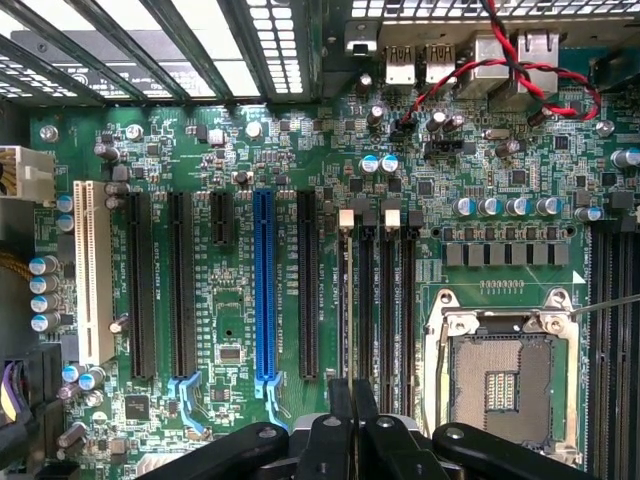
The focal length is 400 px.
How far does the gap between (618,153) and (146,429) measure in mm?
271

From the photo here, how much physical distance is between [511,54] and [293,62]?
0.082 metres

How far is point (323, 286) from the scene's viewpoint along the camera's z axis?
0.195 meters

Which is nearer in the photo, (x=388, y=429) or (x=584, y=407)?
(x=388, y=429)

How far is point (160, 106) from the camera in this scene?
19.1cm

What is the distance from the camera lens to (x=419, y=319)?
0.195 m

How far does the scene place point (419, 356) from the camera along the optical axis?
0.195m

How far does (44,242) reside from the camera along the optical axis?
19.3 cm

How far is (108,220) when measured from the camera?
7.42 inches

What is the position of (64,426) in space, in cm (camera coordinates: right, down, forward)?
(-12.9, 9.2, 19.6)

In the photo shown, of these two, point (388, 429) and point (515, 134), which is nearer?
point (388, 429)

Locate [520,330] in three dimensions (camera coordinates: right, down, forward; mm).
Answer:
(99, 42, 193)

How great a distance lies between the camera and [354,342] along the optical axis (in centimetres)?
19.5

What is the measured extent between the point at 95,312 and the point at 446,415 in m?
0.176

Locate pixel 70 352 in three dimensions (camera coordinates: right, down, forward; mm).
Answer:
(-124, 54, 194)

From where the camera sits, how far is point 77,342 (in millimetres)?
194

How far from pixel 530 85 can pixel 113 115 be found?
0.183m

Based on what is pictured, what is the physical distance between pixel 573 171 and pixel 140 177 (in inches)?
8.38

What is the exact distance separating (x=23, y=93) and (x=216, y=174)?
9.0cm

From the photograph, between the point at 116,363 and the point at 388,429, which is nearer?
the point at 388,429

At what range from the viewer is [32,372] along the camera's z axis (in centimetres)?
17.8
